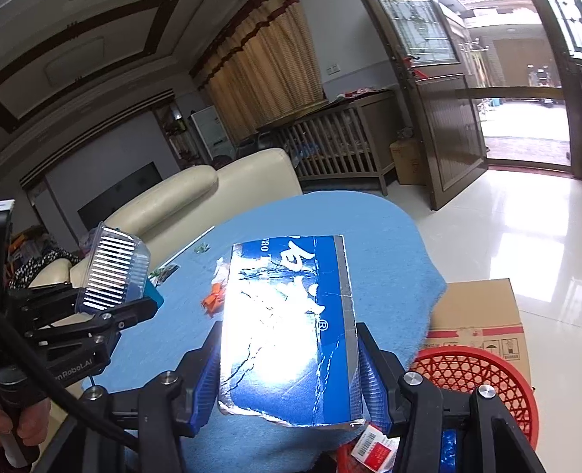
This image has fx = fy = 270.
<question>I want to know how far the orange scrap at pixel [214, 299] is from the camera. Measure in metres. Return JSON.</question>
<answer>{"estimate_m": 0.475}</answer>
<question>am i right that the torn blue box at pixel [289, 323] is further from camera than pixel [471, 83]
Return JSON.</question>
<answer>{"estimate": false}</answer>
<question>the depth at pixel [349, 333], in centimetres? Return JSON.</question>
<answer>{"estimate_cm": 10.0}</answer>
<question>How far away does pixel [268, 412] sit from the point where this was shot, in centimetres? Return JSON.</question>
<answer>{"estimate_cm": 8.2}</answer>
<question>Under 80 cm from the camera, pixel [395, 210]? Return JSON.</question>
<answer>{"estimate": true}</answer>
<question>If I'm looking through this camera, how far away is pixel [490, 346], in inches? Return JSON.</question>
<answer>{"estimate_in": 13.4}</answer>
